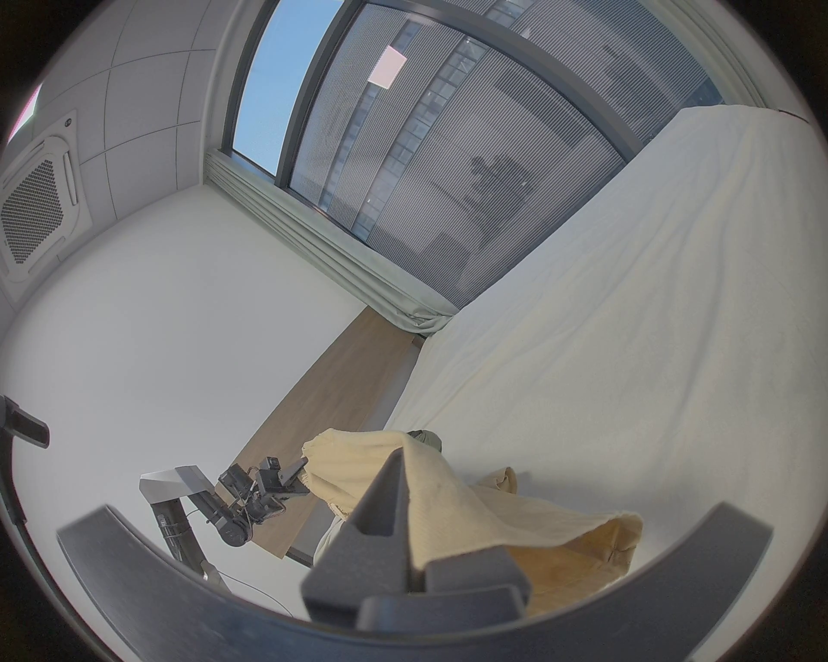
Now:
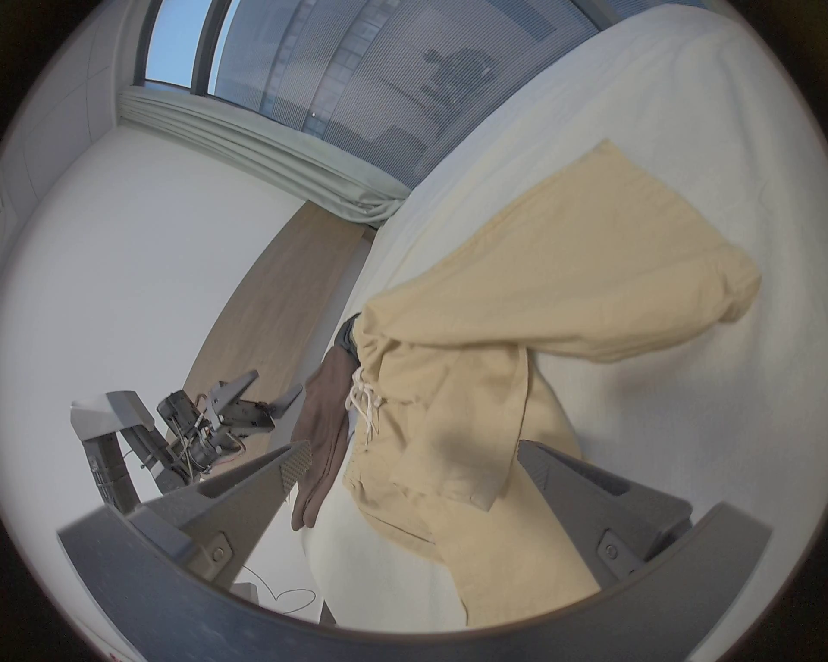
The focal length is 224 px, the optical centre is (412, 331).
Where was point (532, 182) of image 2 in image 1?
[550, 382]
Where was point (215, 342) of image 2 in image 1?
[277, 420]
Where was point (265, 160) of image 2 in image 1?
[336, 266]
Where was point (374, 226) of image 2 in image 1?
[423, 335]
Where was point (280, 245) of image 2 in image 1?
[343, 345]
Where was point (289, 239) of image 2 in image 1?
[350, 340]
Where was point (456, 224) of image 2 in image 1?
[497, 388]
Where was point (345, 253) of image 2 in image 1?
[396, 358]
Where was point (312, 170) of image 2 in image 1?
[376, 283]
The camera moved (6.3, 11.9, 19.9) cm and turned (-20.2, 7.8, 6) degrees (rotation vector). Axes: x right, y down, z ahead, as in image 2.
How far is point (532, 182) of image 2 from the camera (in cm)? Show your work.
In image 1: (550, 382)
Lens distortion: too large to triangulate
Depth by eye ≈ 23.6 cm
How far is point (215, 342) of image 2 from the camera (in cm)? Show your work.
In image 1: (277, 420)
Lens distortion: too large to triangulate
Depth by eye ≈ 71.2 cm
